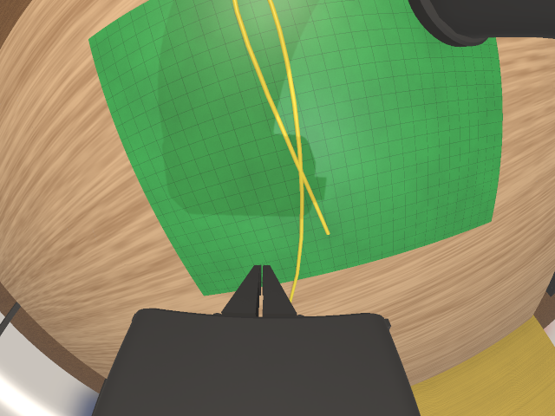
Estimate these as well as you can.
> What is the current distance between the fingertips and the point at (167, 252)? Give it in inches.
approx 5.6 in
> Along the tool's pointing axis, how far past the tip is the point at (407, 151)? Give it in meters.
0.073 m more.
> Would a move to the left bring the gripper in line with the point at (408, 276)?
No.
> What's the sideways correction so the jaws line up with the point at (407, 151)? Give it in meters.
0.125 m right, approximately.
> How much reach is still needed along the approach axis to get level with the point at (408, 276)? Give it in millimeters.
About 79 mm, forward only.
